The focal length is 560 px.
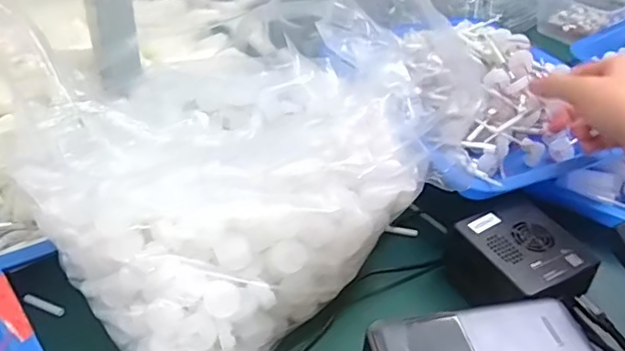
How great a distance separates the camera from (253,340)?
1.127 feet

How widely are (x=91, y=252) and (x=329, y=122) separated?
0.166 meters

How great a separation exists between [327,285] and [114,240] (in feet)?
0.448

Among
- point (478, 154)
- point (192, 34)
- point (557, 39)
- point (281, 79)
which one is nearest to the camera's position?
point (478, 154)

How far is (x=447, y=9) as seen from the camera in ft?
2.639

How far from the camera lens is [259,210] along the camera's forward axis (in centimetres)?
35.1

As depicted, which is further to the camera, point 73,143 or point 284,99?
point 284,99

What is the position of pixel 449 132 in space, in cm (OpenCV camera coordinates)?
(11.8, -3.8, 48.9)

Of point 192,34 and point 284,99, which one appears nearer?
point 284,99

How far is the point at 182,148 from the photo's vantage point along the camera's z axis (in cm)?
37.1

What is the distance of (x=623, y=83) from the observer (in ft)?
1.234

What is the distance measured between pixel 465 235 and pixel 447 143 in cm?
10.3

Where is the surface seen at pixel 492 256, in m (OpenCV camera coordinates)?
(0.124, 0.055, 0.387)

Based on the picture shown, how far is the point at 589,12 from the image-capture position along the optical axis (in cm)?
81.4

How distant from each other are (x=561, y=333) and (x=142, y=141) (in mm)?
284

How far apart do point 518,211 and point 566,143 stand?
0.312 feet

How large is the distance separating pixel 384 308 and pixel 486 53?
0.802 feet

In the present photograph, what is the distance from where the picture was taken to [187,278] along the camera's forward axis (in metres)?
0.330

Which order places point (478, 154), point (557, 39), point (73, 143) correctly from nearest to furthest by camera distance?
point (73, 143)
point (478, 154)
point (557, 39)

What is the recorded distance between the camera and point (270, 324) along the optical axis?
355mm

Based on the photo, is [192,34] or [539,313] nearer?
[539,313]

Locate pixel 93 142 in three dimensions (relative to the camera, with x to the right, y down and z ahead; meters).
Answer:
(-0.131, -0.020, 0.337)

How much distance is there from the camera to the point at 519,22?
823mm
